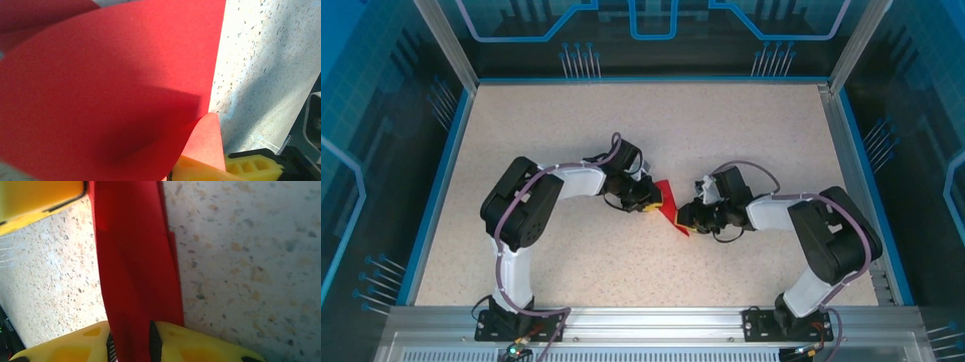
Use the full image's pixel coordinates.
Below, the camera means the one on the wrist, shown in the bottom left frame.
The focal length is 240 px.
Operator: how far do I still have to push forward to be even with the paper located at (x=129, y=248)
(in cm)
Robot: 1.8 cm
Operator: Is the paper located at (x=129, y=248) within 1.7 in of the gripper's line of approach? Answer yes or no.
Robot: yes
